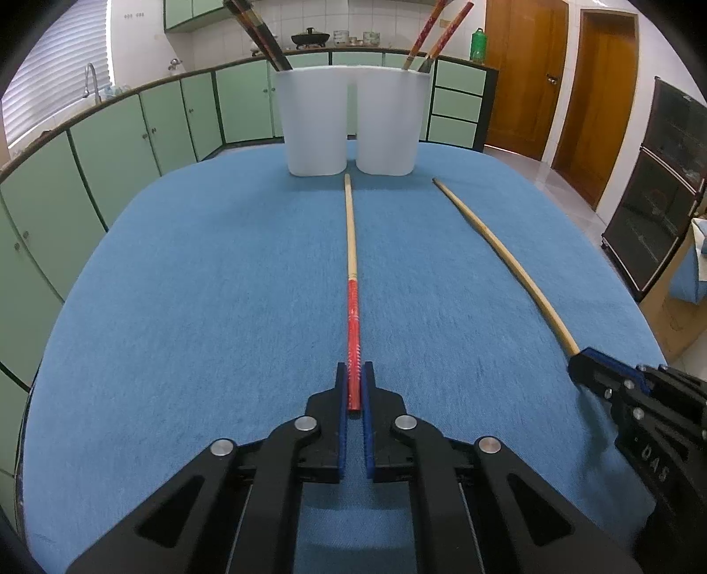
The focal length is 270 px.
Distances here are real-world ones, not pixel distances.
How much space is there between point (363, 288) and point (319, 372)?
0.061 meters

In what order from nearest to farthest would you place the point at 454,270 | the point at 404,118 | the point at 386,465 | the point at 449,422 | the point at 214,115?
the point at 386,465 < the point at 449,422 < the point at 454,270 < the point at 404,118 < the point at 214,115

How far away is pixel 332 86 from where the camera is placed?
19.1cm

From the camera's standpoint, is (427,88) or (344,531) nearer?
(344,531)

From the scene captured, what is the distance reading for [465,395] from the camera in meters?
0.124

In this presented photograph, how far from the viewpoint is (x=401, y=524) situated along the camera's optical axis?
3.32 inches

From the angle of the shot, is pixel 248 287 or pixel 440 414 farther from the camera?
pixel 248 287

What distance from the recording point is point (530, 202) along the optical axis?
268mm

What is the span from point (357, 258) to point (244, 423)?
127mm

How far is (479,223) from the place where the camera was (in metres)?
0.213

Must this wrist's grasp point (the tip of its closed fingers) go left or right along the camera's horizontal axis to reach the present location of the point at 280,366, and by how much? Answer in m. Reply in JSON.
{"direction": "left", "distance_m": 0.037}

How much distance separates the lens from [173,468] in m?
0.092

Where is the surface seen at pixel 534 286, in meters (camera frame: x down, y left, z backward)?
(-0.010, -0.134, -0.167)

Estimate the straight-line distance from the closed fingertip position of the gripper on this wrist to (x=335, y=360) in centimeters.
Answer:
1.1

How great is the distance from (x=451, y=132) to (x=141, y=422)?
7.265 ft

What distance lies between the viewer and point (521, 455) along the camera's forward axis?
0.100 m

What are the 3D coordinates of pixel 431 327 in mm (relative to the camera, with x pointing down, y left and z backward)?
(16, -45, -150)

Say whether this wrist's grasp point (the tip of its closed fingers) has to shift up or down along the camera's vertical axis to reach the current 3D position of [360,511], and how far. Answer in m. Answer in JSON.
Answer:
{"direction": "down", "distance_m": 0.054}

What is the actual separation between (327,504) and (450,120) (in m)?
2.178

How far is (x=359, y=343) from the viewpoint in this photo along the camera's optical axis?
0.465ft

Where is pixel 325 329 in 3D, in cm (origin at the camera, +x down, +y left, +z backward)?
(1.6, 1.5, -14.9)

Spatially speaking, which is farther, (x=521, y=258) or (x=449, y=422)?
(x=521, y=258)

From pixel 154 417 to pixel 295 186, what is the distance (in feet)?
0.780

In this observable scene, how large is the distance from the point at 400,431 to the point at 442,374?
0.070m

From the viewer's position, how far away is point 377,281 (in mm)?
172

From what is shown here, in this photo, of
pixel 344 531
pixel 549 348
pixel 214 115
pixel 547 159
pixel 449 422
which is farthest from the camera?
pixel 547 159

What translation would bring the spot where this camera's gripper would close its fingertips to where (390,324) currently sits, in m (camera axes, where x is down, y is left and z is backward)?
(-0.021, -0.021, -0.021)
